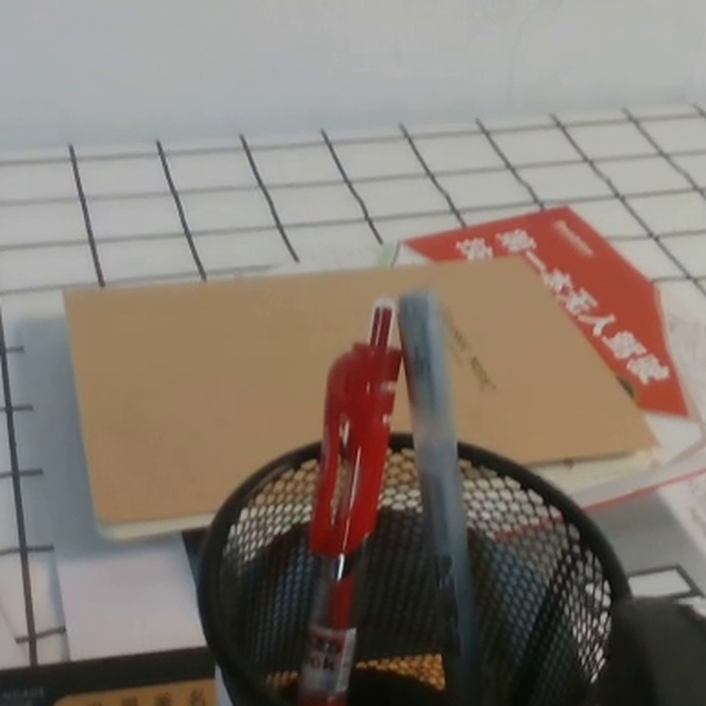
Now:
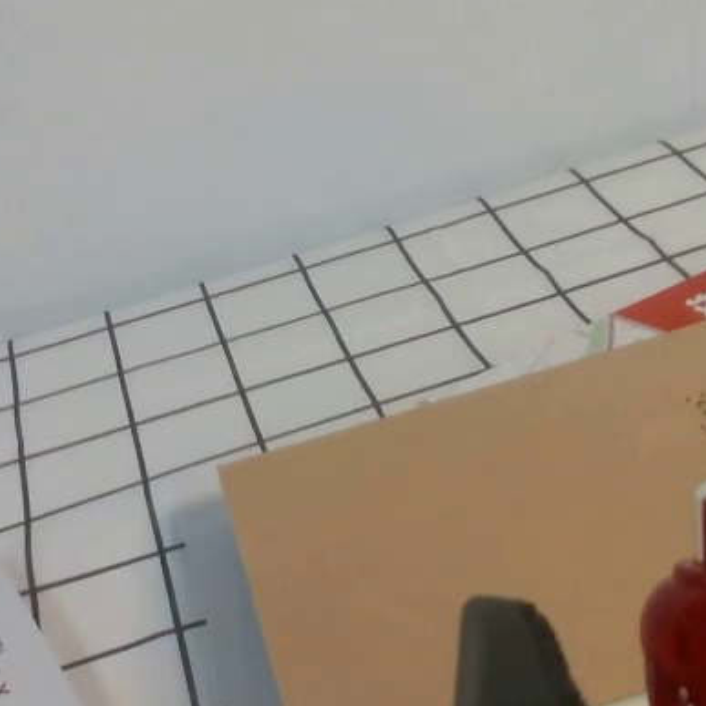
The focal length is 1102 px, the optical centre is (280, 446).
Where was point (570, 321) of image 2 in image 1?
[368, 241]
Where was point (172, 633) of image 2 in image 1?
[3, 411]
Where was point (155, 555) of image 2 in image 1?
out of view
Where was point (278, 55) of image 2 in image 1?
out of view
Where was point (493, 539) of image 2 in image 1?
[271, 378]
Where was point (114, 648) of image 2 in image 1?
out of view
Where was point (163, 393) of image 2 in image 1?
[22, 228]
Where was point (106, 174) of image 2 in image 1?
[6, 27]
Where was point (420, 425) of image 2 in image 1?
[234, 290]
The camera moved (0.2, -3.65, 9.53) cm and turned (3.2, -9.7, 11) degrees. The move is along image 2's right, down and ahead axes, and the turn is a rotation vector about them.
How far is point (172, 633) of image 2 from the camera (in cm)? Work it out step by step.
Match in image 1: (3, 411)
Lens distortion: small
Corrected for the turn = (3, 411) rotated by (-3.2, 9.7, -11) degrees = (198, 507)
Disparity in y = 507 − 633 = -126 px
Pixels from centre = 507 − 446 = 61 px
Depth = (focal length × move down − pixels from centre × move ahead) ÷ disparity = (1102 × (-3.65) − 61 × 9.53) ÷ (-126) = (-4022.3 − 581.33) ÷ (-126) = -4603.63 ÷ (-126) = 36.5 cm
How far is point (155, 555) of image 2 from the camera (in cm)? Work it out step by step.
Match in image 1: out of view, so can't triangulate
Depth by eye ≈ 39.8 cm
